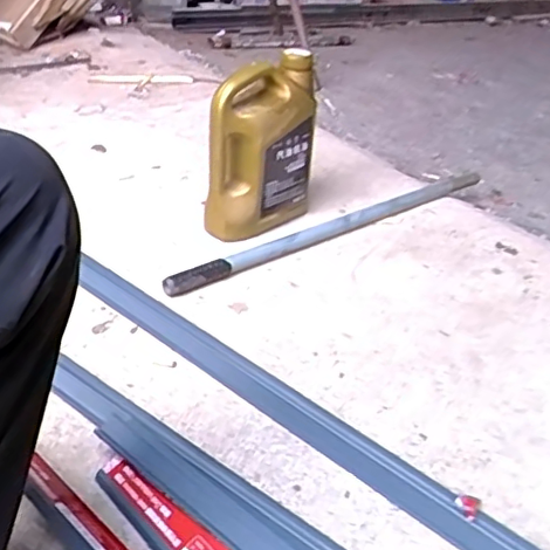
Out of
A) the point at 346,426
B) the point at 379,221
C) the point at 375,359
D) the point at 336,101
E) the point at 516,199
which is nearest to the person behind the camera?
the point at 346,426

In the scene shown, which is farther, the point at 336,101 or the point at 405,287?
the point at 336,101

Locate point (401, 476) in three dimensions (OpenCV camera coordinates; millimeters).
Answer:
(131, 209, 686)

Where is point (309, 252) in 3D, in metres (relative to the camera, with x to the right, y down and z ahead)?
(0.054, -0.036, 1.045)

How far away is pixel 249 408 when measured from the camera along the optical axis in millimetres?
764

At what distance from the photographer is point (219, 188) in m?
1.04

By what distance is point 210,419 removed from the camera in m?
0.75

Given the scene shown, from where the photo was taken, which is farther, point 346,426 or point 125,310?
point 125,310

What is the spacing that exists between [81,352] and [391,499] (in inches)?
16.21

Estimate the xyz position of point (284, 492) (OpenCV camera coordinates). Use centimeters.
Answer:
(1.0, 22.2, 67.1)

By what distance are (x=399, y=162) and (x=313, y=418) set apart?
0.83 m

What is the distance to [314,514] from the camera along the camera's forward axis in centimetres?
65.4

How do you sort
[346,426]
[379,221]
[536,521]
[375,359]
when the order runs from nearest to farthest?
[536,521] → [346,426] → [375,359] → [379,221]

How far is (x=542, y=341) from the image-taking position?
89.1 cm

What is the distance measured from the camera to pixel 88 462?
0.68 meters

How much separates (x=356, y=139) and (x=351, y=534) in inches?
42.55

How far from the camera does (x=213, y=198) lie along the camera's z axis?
1046 mm

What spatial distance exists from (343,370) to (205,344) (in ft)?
0.59

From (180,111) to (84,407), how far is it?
2.874 ft

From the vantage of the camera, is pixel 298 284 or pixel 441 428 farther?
pixel 298 284

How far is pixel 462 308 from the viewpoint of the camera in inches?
37.40

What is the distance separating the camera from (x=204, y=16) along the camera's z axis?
2243 millimetres

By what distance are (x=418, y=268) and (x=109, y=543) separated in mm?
638
